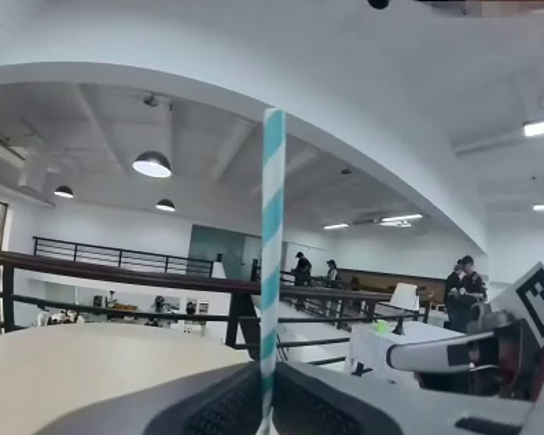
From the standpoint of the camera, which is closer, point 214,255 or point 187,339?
point 187,339

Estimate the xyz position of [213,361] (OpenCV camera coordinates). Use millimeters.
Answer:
(-202, 487, 580)

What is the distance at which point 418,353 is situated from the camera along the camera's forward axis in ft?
0.468

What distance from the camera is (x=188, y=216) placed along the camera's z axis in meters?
6.443

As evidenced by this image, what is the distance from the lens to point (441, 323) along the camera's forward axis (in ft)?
6.482

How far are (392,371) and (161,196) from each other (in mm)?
6778

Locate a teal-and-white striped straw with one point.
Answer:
(272, 260)

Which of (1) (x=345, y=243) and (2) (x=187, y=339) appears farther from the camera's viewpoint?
(1) (x=345, y=243)

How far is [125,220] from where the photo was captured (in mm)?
5590

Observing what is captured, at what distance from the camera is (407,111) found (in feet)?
7.881

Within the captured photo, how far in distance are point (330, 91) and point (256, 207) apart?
596.8 cm

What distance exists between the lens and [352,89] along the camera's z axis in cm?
189.0

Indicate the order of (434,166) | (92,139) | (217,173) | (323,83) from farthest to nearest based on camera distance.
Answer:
(217,173) → (92,139) → (434,166) → (323,83)

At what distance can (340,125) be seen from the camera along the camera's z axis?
164.2 cm

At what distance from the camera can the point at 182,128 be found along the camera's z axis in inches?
158.03

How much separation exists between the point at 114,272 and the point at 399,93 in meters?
3.417

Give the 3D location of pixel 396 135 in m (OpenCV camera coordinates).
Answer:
(1.346, -0.953, 2.113)

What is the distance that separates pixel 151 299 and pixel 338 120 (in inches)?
285.72
